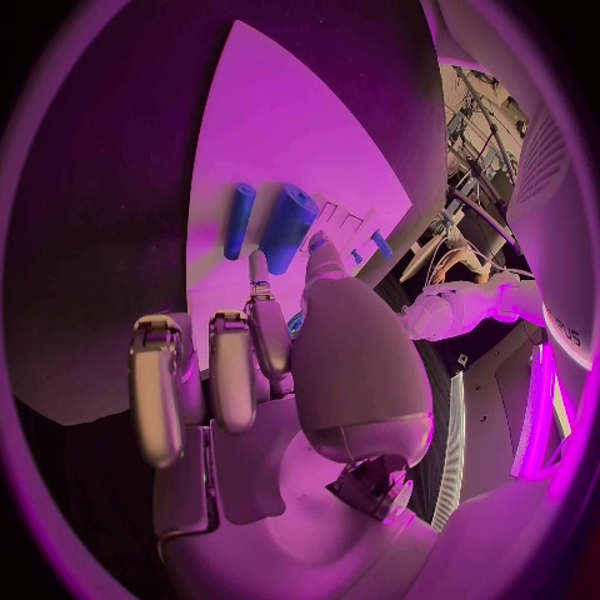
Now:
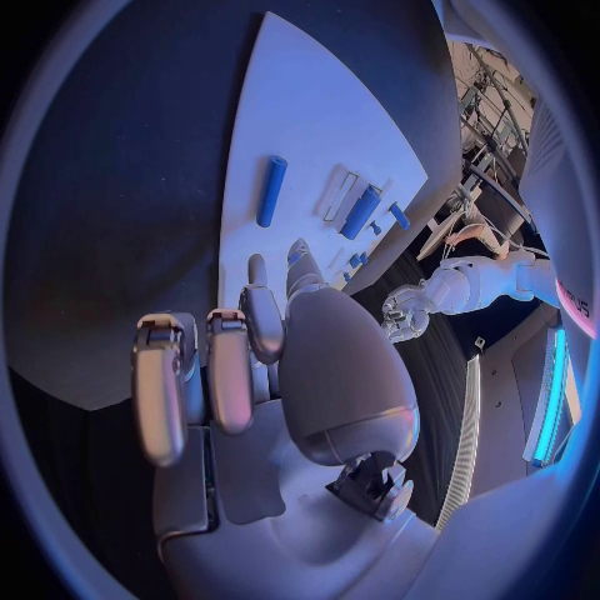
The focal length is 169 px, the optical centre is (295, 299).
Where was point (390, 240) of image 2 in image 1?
[372, 267]
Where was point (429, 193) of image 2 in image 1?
[412, 219]
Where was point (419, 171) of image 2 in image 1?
[403, 199]
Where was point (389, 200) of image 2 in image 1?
[371, 228]
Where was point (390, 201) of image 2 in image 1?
[372, 230]
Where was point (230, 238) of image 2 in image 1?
[197, 268]
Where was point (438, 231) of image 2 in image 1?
[420, 254]
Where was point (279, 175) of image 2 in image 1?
[246, 207]
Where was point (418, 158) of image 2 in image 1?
[402, 185]
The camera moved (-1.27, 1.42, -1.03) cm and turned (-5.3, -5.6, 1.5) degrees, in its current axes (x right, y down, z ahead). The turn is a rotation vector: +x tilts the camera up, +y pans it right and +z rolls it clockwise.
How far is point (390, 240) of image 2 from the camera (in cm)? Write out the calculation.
Match in image 1: (372, 267)
Lens distortion: too large to triangulate
Estimated depth: about 44.3 cm
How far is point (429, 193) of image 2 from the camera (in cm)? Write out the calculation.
Match in image 1: (412, 219)
Lens distortion: too large to triangulate
Estimated depth: about 33.6 cm
